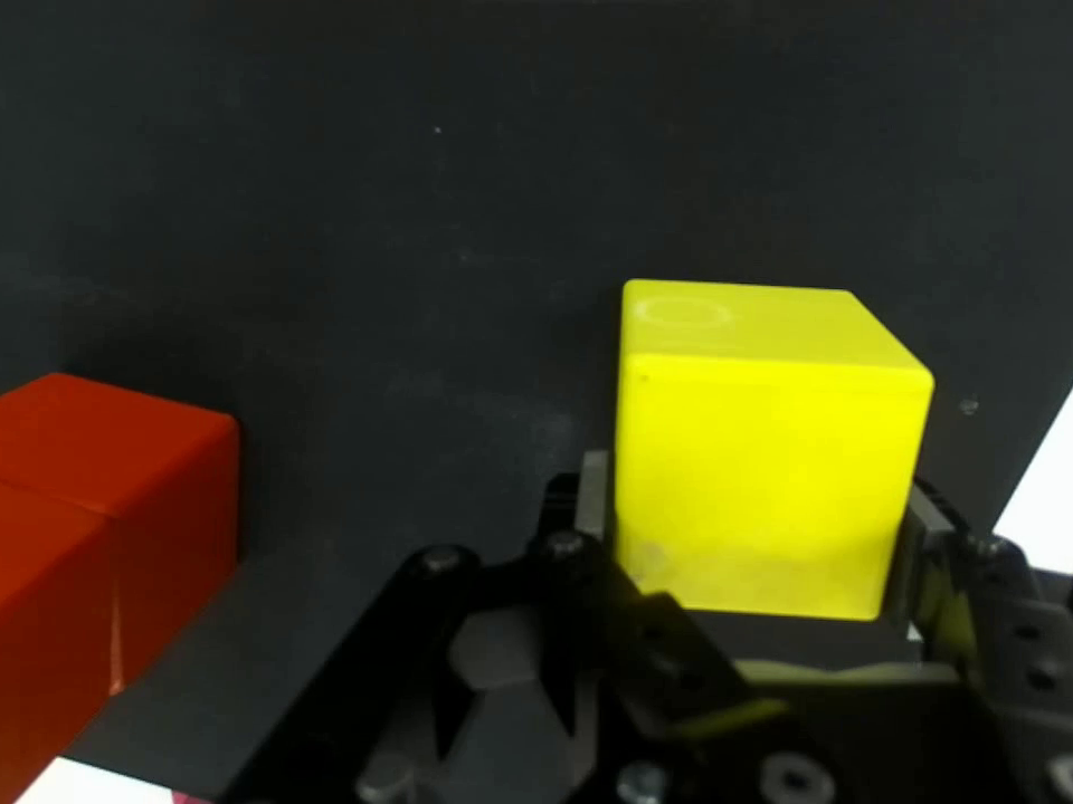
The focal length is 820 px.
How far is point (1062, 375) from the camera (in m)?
0.193
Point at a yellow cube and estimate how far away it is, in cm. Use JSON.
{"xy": [771, 480], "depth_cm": 14.2}
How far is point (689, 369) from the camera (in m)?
0.136
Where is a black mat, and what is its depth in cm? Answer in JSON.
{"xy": [380, 168], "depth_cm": 18.9}
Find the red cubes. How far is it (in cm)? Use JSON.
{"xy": [66, 447], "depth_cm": 17.8}
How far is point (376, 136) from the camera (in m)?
0.186
